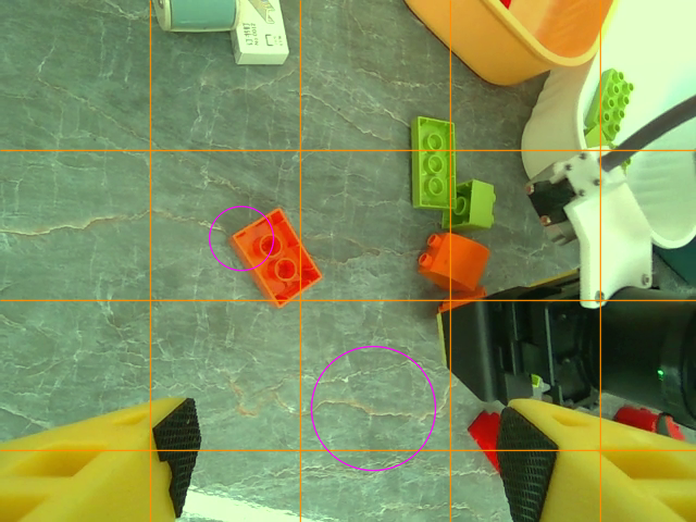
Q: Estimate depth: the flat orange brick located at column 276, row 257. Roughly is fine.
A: approximately 0.24 m
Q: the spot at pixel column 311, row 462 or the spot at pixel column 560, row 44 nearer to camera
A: the spot at pixel column 311, row 462
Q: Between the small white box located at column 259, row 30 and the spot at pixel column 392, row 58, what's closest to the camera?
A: the small white box located at column 259, row 30
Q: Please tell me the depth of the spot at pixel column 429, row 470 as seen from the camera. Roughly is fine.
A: approximately 0.30 m
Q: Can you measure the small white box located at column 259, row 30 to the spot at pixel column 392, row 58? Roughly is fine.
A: approximately 0.10 m
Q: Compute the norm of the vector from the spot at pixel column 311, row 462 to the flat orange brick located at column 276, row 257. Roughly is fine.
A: approximately 0.13 m
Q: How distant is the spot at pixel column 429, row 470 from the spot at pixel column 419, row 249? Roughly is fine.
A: approximately 0.16 m
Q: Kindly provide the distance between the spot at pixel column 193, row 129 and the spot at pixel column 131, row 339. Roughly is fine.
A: approximately 0.12 m
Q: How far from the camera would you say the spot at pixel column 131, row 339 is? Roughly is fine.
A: approximately 0.23 m
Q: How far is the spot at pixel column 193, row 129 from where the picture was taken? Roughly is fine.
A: approximately 0.25 m
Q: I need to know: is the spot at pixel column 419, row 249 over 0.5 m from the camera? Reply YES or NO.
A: NO
